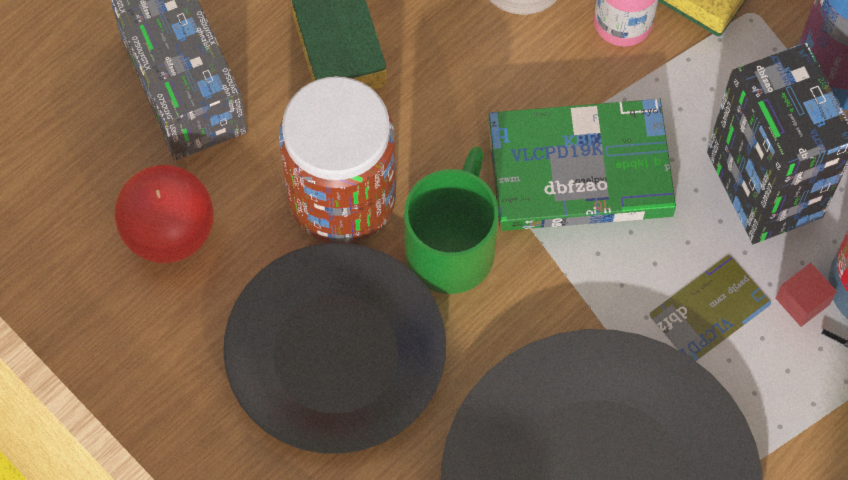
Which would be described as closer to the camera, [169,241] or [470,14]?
[169,241]

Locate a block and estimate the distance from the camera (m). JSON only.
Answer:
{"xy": [805, 294], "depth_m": 1.701}

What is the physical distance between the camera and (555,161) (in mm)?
1753

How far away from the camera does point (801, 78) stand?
1633 millimetres

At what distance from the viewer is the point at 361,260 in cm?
172.8

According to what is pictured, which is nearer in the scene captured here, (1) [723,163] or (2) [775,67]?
(2) [775,67]

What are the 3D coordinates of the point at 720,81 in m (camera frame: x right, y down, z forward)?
(0.249, -0.133, 1.805)

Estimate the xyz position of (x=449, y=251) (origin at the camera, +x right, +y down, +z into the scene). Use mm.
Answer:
(21, 9, 1745)

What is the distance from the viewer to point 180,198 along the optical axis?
5.545 feet

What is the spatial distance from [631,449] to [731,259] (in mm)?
183

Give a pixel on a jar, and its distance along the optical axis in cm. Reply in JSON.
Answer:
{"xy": [338, 160], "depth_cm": 162.3}

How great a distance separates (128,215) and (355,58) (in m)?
0.234

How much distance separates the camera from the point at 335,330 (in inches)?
67.71

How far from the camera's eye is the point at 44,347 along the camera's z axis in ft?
5.639

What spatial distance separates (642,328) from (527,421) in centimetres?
12.3

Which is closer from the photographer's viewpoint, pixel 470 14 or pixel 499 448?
pixel 499 448

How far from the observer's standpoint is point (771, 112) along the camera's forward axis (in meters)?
1.623

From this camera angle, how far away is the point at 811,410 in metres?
1.699

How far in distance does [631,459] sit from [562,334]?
0.367 ft
